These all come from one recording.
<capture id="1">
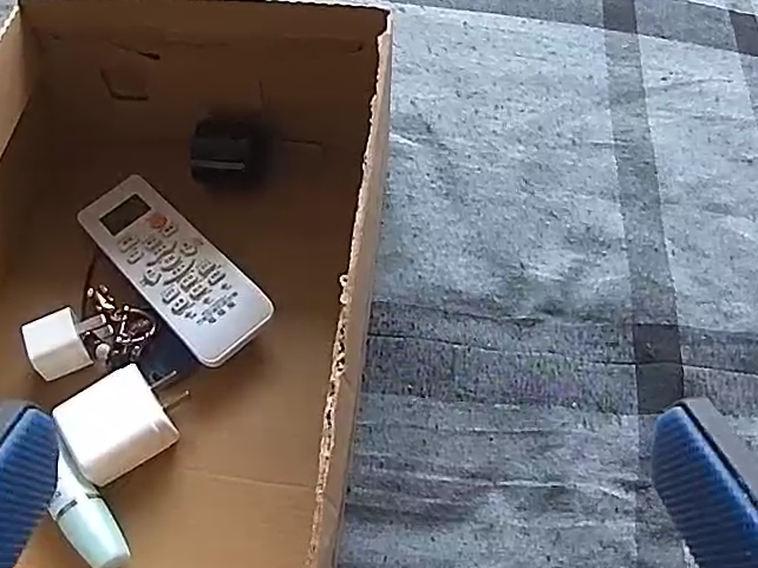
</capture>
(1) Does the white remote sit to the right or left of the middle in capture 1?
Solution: left
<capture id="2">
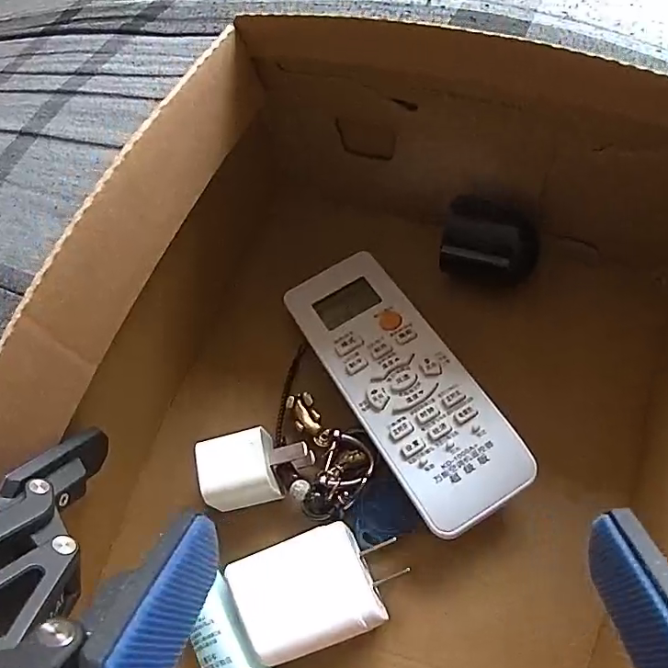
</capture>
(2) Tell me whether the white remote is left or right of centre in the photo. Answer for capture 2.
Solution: right
